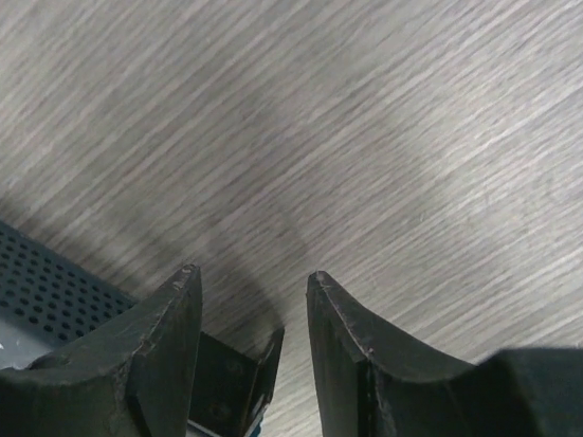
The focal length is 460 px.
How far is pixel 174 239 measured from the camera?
0.157 m

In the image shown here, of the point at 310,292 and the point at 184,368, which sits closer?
the point at 184,368

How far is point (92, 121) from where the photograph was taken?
0.149m

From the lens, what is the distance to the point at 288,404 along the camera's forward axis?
0.171 m

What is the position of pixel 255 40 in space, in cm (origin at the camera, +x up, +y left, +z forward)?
(5.4, 1.1, 13.9)

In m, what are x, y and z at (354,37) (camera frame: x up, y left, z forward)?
(0.054, -0.019, 0.137)

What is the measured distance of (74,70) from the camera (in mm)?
145

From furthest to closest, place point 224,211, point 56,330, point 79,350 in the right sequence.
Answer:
point 224,211
point 56,330
point 79,350

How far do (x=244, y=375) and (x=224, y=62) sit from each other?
4.08 inches

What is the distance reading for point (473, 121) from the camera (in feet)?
0.464

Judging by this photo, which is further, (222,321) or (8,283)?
(222,321)

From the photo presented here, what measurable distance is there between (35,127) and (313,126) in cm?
9.5

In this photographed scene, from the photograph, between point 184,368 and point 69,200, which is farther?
point 69,200

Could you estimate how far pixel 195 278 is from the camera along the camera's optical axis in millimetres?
132

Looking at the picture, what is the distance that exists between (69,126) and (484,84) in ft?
0.435

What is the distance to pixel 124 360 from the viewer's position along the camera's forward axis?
73 mm

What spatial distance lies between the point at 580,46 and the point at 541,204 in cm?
4.6

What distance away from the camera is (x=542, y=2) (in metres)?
0.132

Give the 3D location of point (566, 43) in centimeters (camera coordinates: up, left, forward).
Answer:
(4.9, -7.8, 13.4)

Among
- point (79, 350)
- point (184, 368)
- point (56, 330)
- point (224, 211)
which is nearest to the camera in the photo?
point (79, 350)

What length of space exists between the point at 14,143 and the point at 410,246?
14.0 cm

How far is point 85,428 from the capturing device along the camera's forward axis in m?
0.052
